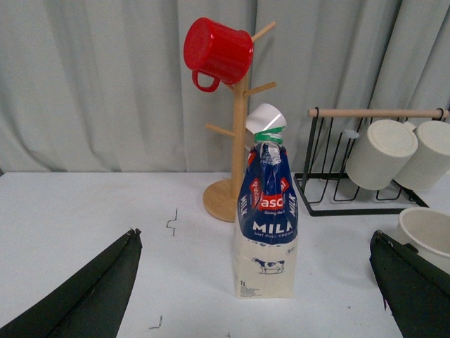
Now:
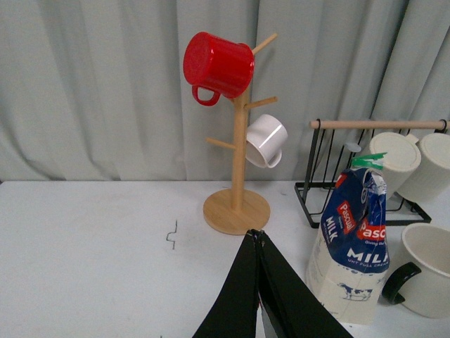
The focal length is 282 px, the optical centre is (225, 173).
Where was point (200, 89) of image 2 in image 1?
[199, 74]
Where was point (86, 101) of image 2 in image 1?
[87, 91]
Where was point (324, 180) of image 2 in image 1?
[323, 171]
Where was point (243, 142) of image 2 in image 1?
[242, 129]
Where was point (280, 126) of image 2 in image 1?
[279, 115]
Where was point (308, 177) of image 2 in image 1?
[307, 166]
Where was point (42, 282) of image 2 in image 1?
[44, 267]
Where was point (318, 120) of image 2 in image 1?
[317, 108]
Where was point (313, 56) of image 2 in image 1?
[311, 45]
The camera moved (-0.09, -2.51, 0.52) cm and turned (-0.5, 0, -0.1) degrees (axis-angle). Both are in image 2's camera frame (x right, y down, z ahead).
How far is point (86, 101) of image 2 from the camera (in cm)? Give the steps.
Match in image 1: (87, 91)
Lens distortion: small
With the camera's turn undone = (87, 91) rotated by (0.5, 0, 0.1) degrees = (87, 88)
Parallax in y = 88 - 101 = -13 px
Pixels from centre = 88 - 173 = -85 px
Depth = (focal length · move down - pixels from centre · move ahead) / parallax = (282 · (-2.51) - (-85) · 0.52) / (-13) = (-707.82 - (-44.2)) / (-13) = -663.62 / (-13) = 51.0 cm
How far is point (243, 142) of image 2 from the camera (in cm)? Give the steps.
Match in image 1: (242, 129)
Lens distortion: small
With the camera's turn undone = (242, 129) rotated by (0.5, 0, 0.1) degrees = (242, 127)
Parallax in y = 127 - 142 = -15 px
Pixels from centre = 127 - 173 = -46 px
Depth = (focal length · move down - pixels from centre · move ahead) / parallax = (282 · (-2.51) - (-46) · 0.52) / (-15) = (-707.82 - (-23.92)) / (-15) = -683.9 / (-15) = 45.6 cm
